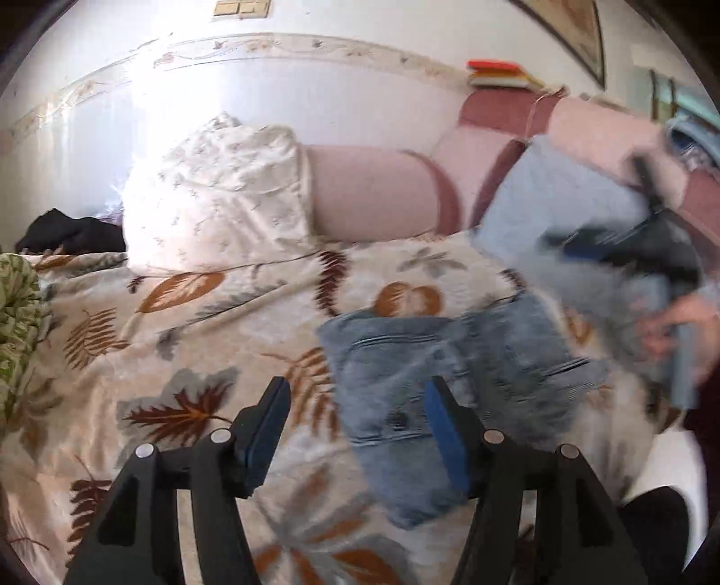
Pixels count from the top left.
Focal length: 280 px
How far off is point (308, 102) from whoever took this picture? The scene depth at point (308, 102) is 645 millimetres.
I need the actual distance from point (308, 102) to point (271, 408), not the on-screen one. The distance separating point (308, 102) and point (271, 408) is roughly 861 millimetres.
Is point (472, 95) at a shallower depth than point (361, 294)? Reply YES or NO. NO
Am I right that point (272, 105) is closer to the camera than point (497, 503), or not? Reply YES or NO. NO
